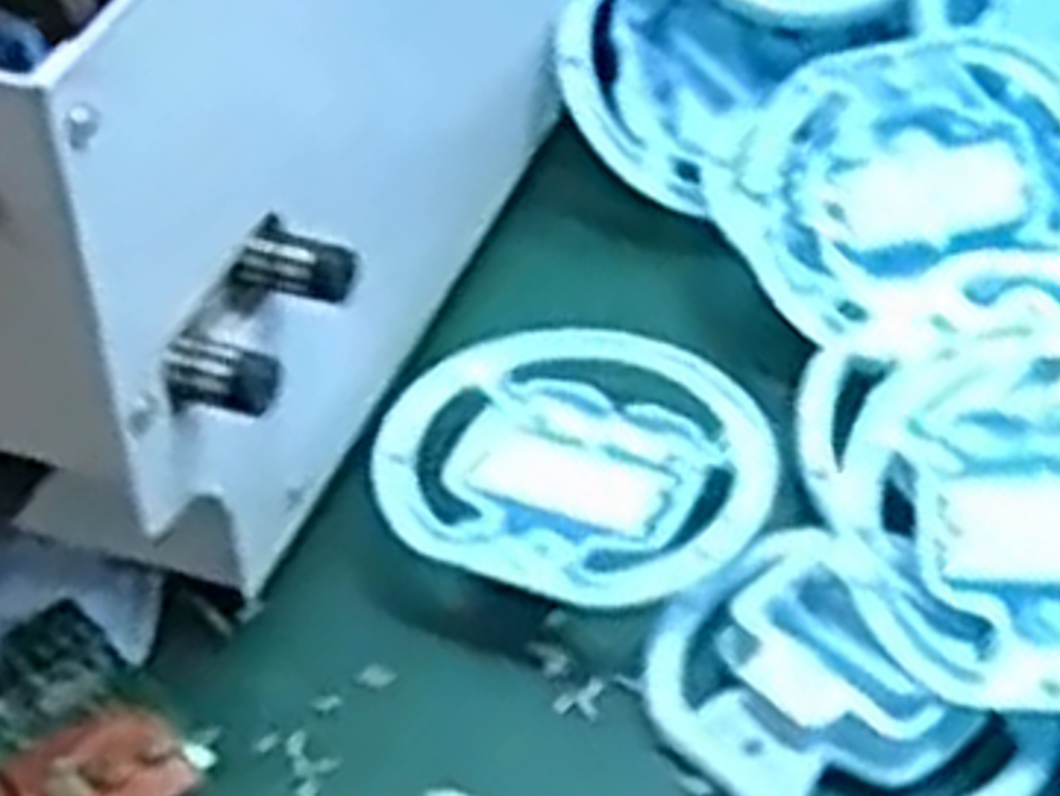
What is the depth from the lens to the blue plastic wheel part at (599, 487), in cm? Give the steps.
Edge pixels: (369, 468), (781, 468)
Real size parallel to the image plane ≈ 11.4 cm
Size in pixels = 781 - 369 = 412 px
Focal length ≈ 2160 px
Distance from the camera = focal length * real size / size in pixels = 2160 * 11.4 / 412 = 59.8 cm
